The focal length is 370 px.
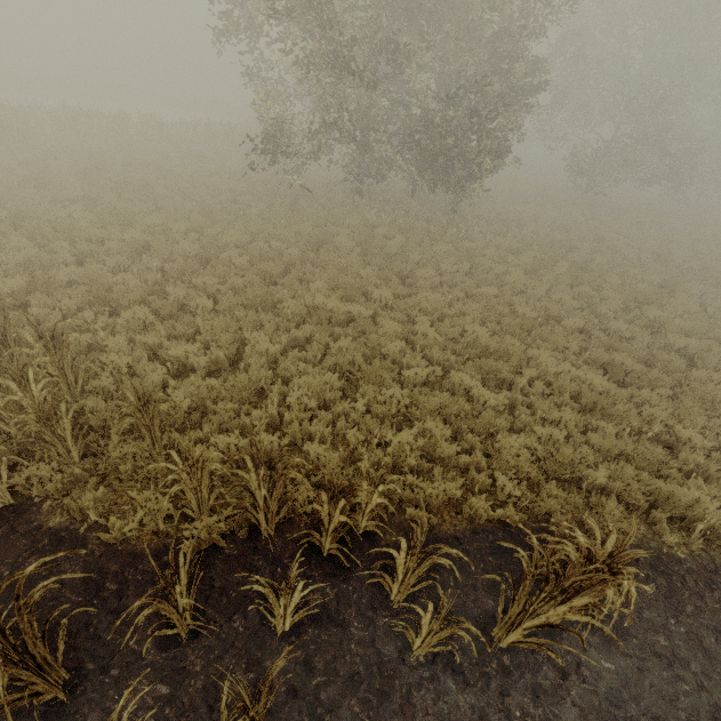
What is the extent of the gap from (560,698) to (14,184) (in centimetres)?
2136

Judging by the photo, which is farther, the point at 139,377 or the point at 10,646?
the point at 139,377

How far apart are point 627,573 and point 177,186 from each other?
19923 millimetres

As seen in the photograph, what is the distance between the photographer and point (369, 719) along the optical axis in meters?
3.50

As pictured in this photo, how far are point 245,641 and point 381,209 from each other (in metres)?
18.0

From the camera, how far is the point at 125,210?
12459 mm

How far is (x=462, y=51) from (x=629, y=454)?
58.5ft

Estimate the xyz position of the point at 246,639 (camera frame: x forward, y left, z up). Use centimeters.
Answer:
(386, 120, -293)

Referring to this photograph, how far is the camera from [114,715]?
240 centimetres

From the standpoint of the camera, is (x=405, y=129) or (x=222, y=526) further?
(x=405, y=129)

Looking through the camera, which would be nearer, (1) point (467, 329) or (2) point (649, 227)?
(1) point (467, 329)

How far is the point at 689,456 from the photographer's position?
21.4 ft

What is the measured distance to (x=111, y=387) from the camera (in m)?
5.72

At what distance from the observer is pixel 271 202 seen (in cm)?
1713

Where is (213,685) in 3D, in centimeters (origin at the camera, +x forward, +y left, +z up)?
(354, 142, -313)

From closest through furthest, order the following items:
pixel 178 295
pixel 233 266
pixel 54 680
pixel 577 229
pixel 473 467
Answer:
pixel 54 680, pixel 473 467, pixel 178 295, pixel 233 266, pixel 577 229

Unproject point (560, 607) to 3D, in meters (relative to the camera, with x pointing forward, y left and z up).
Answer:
(3.30, -1.80, -2.22)

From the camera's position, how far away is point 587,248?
1736 centimetres

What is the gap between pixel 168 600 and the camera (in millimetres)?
4040

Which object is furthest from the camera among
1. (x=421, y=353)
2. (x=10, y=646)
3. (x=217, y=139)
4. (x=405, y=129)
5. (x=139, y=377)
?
(x=217, y=139)

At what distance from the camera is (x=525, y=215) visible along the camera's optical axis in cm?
2166

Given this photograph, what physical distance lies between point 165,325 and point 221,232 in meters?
6.12
